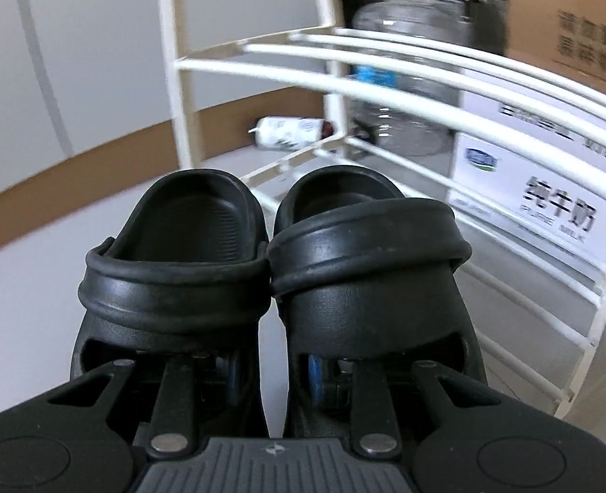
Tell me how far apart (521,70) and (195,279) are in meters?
0.344

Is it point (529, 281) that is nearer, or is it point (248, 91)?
point (529, 281)

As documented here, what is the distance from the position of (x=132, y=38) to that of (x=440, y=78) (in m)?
0.429

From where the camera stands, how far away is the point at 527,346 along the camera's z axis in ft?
0.860

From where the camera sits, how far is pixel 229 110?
21.66 inches

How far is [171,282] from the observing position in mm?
95

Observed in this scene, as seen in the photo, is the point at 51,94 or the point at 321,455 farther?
the point at 51,94

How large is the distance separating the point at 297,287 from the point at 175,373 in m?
0.043

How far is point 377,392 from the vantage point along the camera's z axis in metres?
0.076

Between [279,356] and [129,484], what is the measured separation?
249 millimetres

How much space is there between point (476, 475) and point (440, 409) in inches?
0.82

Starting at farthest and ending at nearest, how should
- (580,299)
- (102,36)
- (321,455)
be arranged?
(102,36) > (580,299) > (321,455)

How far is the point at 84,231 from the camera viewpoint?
0.449 meters

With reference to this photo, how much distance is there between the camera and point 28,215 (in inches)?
17.73

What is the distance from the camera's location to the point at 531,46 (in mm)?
382

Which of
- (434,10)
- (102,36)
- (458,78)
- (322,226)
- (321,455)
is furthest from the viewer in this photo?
(434,10)

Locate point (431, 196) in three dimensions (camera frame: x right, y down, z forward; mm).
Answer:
(173, -68, 454)

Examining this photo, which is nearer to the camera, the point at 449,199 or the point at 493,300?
the point at 493,300

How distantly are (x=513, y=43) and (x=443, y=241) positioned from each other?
1.688 ft

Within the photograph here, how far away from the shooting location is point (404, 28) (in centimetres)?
45.5

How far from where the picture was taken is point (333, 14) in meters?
0.387

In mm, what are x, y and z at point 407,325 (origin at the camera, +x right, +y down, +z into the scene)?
(30, 22, 96)

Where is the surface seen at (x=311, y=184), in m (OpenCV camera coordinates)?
(0.004, -0.032, 0.182)
